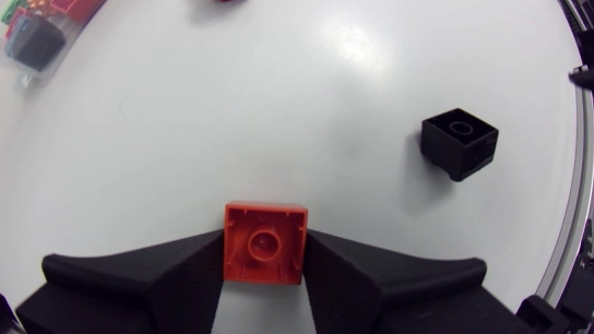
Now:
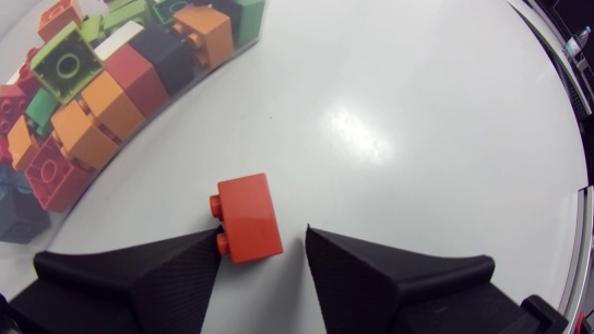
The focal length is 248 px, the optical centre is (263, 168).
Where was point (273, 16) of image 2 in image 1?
out of view
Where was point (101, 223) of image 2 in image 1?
[111, 18]
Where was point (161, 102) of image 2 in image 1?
out of view
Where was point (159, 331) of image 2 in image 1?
on the gripper
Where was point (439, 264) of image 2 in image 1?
on the gripper
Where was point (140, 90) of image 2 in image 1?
out of view
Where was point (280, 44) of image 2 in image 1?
out of view
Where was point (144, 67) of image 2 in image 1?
out of view
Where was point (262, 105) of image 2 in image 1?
out of view
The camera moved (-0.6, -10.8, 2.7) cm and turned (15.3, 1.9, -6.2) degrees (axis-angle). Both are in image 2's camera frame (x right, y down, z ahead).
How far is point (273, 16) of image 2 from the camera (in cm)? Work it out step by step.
Match in image 1: out of view, so can't triangulate
Estimated depth ≈ 16.6 cm
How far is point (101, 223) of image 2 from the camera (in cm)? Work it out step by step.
Match in image 1: (111, 18)
Lens distortion: too large to triangulate
Estimated depth ≈ 11.6 cm
